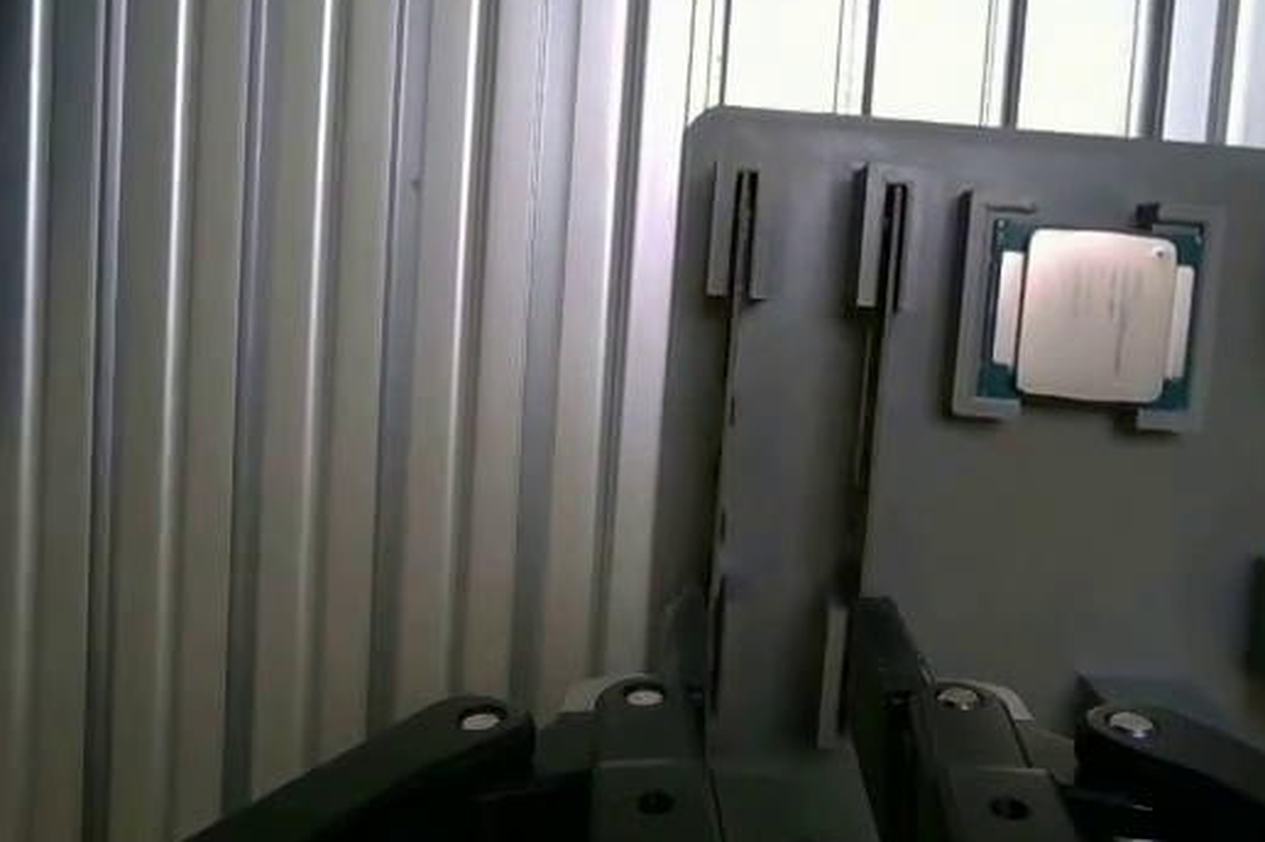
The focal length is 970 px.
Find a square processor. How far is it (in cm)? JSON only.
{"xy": [1102, 299], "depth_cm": 24.0}
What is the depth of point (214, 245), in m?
0.26
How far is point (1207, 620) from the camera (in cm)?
25.8
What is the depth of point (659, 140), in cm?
25.9
